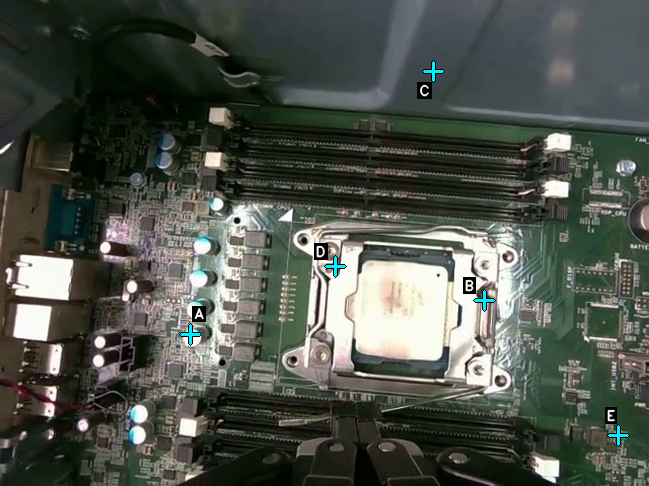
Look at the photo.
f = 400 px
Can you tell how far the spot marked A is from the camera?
17.7 cm
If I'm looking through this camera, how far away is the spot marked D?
18.2 cm
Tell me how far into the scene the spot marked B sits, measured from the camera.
17.7 cm
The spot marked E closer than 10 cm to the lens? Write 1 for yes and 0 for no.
0
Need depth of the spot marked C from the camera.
15.2 cm
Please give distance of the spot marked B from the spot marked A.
13.1 cm
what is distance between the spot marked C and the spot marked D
8.9 cm
